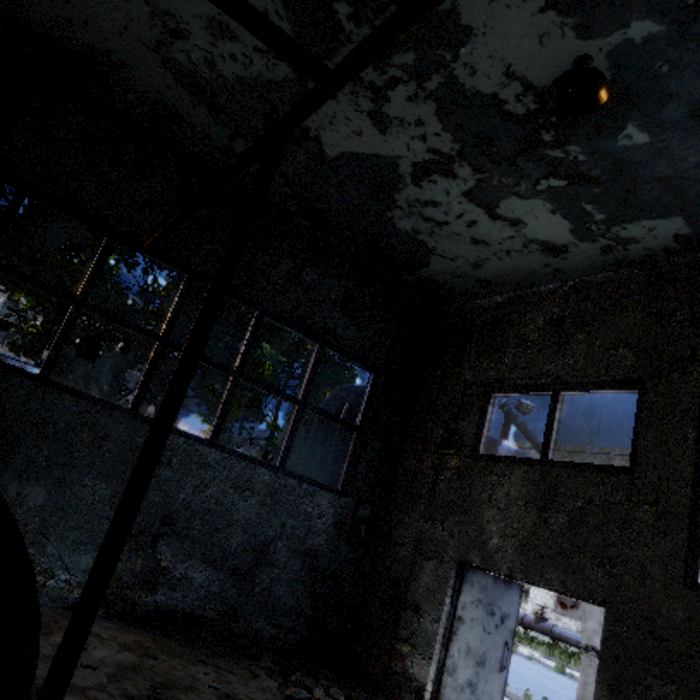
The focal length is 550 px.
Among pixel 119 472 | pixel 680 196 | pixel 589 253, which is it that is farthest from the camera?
pixel 589 253

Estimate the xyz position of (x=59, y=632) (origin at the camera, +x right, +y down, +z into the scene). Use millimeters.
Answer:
(-3379, 3261, 6274)

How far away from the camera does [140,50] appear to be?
692 cm

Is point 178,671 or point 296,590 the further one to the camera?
point 296,590

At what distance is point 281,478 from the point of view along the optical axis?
912 cm

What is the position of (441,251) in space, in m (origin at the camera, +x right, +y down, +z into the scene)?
(1.55, -1.70, 9.55)

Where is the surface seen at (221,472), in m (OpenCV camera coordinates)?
(-2.03, 1.89, 8.53)

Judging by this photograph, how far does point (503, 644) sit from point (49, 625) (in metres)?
6.53

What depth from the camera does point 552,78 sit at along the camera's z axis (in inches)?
226

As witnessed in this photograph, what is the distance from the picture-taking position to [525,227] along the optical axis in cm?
826

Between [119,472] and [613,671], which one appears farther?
[119,472]

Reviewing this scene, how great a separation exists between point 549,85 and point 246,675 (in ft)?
25.9

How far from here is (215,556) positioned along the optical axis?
836cm

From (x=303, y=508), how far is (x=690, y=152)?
7293 mm

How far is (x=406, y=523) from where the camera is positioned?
388 inches

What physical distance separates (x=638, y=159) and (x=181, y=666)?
8016mm

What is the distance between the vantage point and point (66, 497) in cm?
722

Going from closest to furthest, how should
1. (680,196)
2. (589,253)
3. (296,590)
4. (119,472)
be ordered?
(680,196) < (119,472) < (589,253) < (296,590)

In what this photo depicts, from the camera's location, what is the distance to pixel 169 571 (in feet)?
26.0

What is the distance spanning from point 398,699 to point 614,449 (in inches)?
1111

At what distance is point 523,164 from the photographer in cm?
703

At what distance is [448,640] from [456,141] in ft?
23.4
